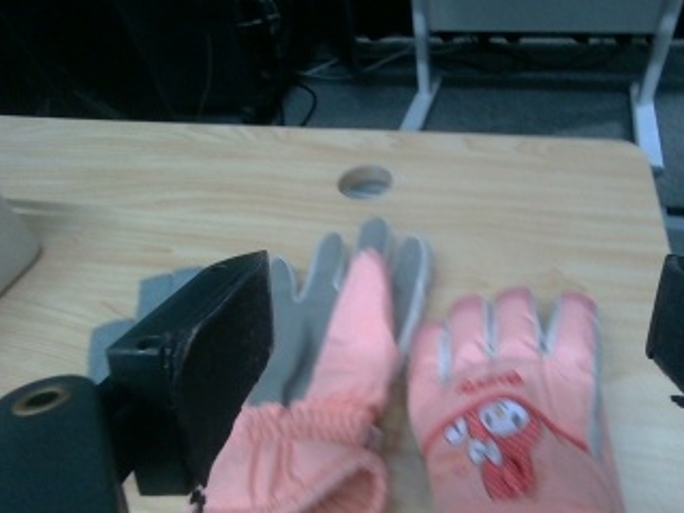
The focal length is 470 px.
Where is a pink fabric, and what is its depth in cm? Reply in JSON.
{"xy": [296, 464], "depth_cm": 20.6}
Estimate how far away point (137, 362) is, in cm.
6.1
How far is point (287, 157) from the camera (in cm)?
45.9
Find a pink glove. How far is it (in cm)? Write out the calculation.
Position in the image: (503, 390)
Endpoints: (410, 422), (596, 395)
Size in the image = sqrt((596 - 410)^2 + (422 - 395)^2) = 188 px
True size ≈ 9.2 cm
Distance from the camera = focal length * true size / size in the image = 470 * 9.2 / 188 = 23.0 cm
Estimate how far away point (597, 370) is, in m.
0.230
